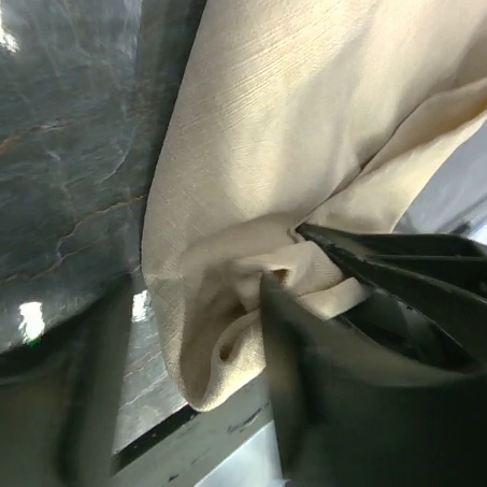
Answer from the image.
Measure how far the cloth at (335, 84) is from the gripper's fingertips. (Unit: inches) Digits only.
3.8
